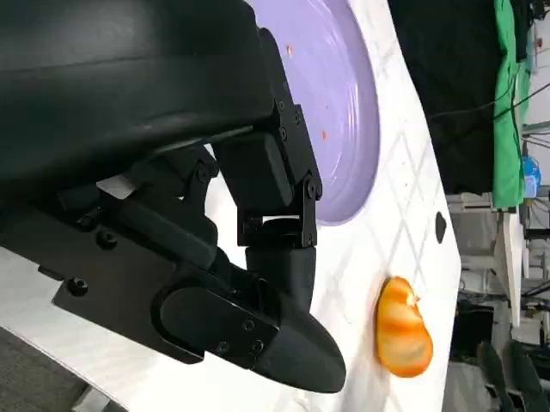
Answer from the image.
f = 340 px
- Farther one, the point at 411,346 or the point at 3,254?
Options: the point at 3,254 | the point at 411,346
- the point at 411,346
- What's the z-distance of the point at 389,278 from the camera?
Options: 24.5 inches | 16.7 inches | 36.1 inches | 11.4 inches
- 16.7 inches
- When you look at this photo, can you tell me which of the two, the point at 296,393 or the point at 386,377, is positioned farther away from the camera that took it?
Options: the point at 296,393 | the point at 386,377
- the point at 386,377
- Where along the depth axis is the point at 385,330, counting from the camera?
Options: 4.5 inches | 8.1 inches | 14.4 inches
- 14.4 inches
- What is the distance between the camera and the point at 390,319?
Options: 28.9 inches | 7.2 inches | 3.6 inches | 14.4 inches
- 14.4 inches
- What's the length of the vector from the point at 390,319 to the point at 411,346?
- 1.3 inches
